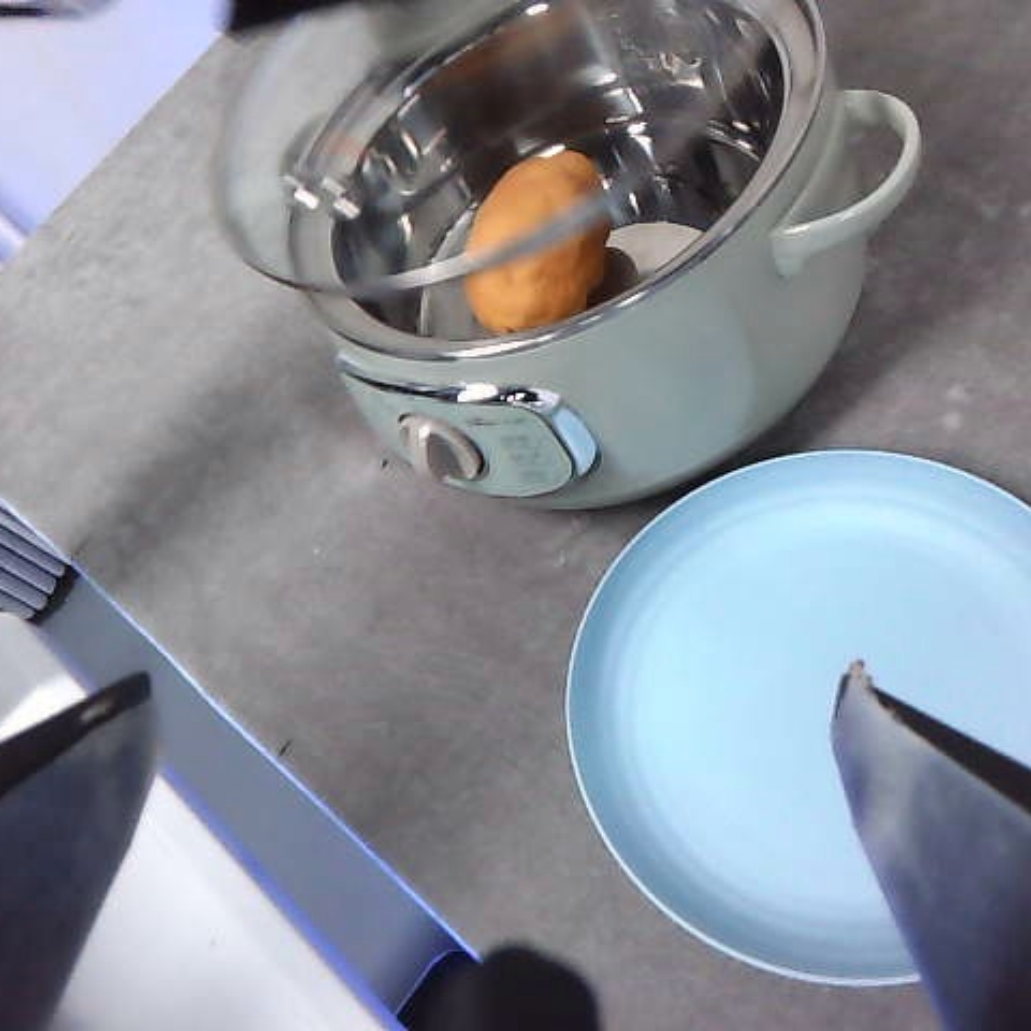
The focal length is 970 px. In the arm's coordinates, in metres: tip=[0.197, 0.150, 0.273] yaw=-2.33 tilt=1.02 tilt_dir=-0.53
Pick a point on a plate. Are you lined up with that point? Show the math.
Plate: at (742, 688)
Going straight down, the gripper lands at: (754, 1000)
Offset right in the picture: about 0.012 m
Offset up in the picture: about 0.111 m
Picture right, in the arm's axes = (cos(yaw), sin(yaw)) = (cos(-2.33), sin(-2.33)) = (-0.688, -0.725)
Picture up, in the arm's axes = (-sin(yaw), cos(yaw)) = (0.725, -0.688)
Move = offset right * picture right + offset up * picture up = 0.012 * (-0.688, -0.725) + 0.111 * (0.725, -0.688) = (0.072, -0.085) m
Target = tip + move = (0.197, 0.150) + (0.072, -0.085) = (0.269, 0.065) m
Distance to move = sqrt(0.072^2 + (-0.085)^2) = 0.111 m
Lined up (within 0.02 m)? 0.111 >= 0.02, so no
